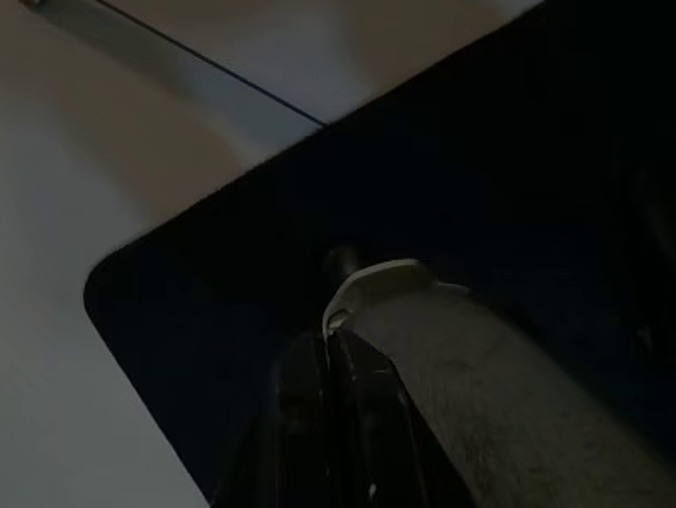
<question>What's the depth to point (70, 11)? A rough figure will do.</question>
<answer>54cm</answer>
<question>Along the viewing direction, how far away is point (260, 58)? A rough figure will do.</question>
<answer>57cm</answer>
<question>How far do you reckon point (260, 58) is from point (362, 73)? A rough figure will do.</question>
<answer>9cm</answer>
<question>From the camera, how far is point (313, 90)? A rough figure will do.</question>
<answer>58cm</answer>
